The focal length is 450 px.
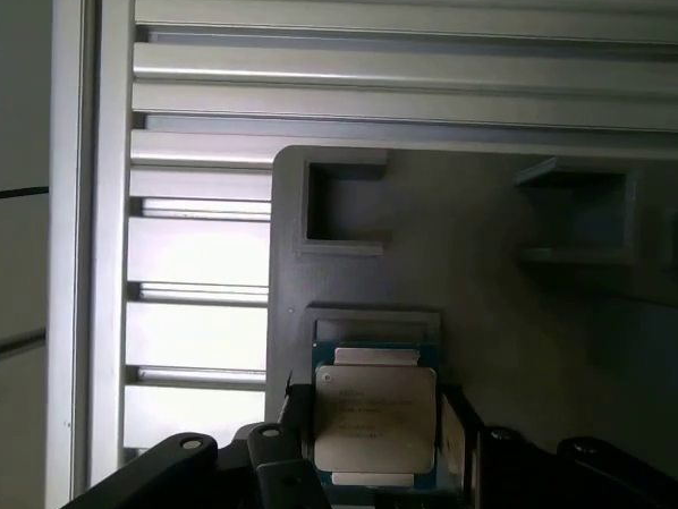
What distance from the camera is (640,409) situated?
20.1 centimetres

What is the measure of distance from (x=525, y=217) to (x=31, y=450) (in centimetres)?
128.0

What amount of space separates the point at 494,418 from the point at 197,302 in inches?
5.78

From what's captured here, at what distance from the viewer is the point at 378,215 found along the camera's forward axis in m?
0.200

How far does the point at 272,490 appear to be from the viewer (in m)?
0.085

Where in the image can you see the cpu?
[375,422]

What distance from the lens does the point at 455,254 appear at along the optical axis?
7.87 inches

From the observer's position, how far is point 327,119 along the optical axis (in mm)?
207

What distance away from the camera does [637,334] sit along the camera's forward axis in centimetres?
20.0

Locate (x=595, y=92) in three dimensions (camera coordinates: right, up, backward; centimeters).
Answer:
(11.8, 7.5, -20.6)

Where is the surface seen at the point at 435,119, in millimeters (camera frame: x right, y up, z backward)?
(45, 62, -207)

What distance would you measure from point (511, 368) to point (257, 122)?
162mm

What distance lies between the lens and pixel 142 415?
0.689 feet

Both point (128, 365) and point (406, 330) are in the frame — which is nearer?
point (406, 330)

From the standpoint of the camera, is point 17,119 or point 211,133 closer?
point 211,133

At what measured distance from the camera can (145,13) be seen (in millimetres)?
207

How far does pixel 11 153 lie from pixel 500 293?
1.253m
